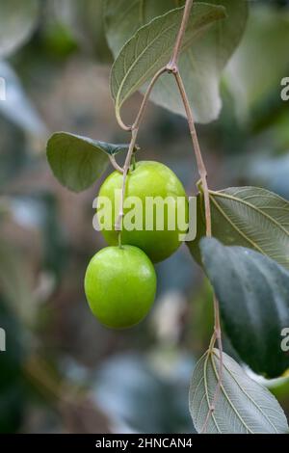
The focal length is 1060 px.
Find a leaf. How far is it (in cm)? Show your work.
Pixel: (156, 48)
Edge pixels: (111, 88), (211, 5)
Apparent span = √((211 - 111)² + (88 - 5)²) = 130 px
Actual span ≈ 5.8 cm
Depth = focal length · actual span / apparent span = 1060 · 5.8 / 130 = 47.3 cm
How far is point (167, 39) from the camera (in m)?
0.468
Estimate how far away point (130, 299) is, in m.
0.427
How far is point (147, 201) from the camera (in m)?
0.442
